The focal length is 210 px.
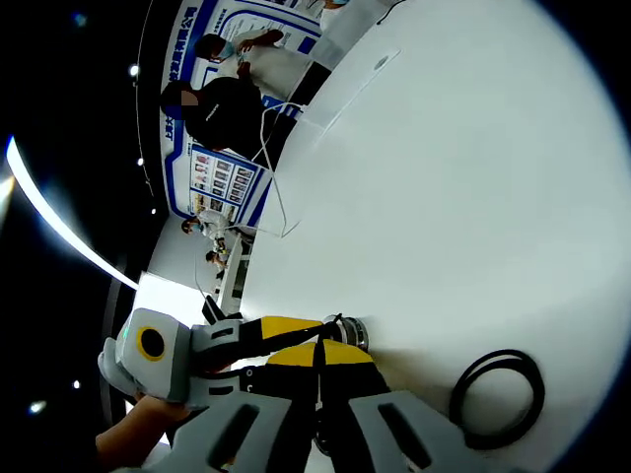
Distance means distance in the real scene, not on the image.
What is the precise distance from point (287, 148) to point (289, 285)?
31.83 inches

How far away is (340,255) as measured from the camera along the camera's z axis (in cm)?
19.8

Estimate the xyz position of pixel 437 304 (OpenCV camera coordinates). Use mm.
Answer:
(61, 32, 93)

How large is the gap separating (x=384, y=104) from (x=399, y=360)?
266mm

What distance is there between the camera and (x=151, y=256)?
320.1 centimetres

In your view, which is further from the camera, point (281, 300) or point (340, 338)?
point (281, 300)

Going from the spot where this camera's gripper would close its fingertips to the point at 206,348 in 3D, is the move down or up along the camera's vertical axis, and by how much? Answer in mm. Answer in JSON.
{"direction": "down", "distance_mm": 27}

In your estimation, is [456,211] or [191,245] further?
[191,245]

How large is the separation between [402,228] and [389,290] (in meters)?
0.043

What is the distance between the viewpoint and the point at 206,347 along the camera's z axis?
145 mm

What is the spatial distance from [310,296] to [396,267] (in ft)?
0.400

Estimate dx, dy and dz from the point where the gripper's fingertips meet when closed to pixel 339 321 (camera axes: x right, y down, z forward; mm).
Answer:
(9, -10, 8)

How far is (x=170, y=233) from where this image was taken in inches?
136.24

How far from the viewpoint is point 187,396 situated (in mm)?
111

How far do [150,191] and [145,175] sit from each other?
1.526 feet

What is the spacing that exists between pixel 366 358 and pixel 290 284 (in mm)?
218

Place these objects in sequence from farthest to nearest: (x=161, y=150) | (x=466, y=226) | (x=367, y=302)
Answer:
(x=161, y=150), (x=367, y=302), (x=466, y=226)

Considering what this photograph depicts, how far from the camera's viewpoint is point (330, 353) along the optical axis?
0.092 metres

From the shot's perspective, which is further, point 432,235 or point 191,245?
point 191,245

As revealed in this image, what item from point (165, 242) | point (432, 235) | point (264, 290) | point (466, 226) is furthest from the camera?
point (165, 242)

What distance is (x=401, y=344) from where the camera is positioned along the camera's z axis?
0.341ft

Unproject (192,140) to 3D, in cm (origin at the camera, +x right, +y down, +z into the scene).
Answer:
(-169.7, -139.1, 216.9)

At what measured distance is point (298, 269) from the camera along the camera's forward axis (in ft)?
0.935

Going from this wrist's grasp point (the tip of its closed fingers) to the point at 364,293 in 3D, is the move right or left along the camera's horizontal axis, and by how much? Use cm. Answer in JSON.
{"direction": "right", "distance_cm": 2.9}

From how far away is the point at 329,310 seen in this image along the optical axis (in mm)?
183

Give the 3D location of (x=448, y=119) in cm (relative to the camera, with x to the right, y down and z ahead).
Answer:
(9.6, -9.3, 11.4)

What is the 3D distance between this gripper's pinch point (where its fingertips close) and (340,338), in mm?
10
